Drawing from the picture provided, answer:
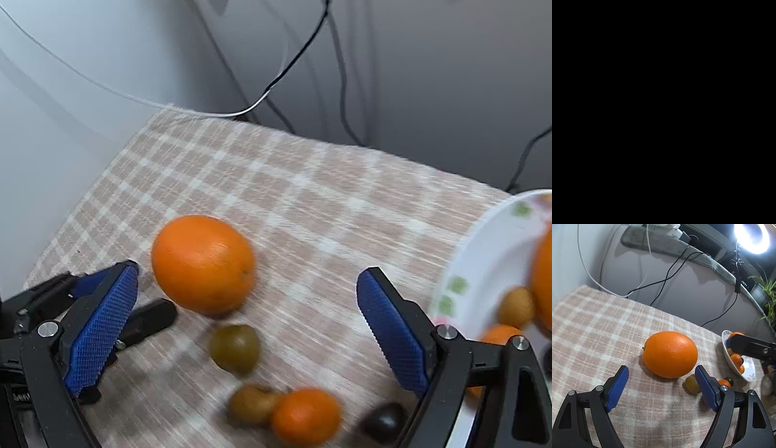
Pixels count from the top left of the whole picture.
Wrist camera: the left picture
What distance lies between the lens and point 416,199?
0.648 ft

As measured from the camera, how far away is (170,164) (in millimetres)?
302

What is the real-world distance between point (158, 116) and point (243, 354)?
32.6 centimetres

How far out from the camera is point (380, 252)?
189 mm

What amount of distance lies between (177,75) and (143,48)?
2.78 inches

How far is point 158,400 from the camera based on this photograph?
0.579ft

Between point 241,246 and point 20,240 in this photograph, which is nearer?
point 241,246

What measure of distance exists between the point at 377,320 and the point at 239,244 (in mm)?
103

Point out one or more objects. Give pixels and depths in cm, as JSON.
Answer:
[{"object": "white flowered plate", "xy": [480, 263], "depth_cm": 13.9}]

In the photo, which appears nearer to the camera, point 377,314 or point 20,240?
point 377,314

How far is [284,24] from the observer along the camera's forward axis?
0.31 metres

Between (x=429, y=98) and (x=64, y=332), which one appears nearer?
(x=64, y=332)

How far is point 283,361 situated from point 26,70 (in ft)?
1.25

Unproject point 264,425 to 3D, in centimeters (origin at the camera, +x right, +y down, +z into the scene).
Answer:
(-0.3, 12.6, 15.4)

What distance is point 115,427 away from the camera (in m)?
0.17

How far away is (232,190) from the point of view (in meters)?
0.26

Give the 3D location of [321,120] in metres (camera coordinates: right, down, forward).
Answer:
(0.075, -0.162, 0.448)

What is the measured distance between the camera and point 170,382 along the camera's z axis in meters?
0.18
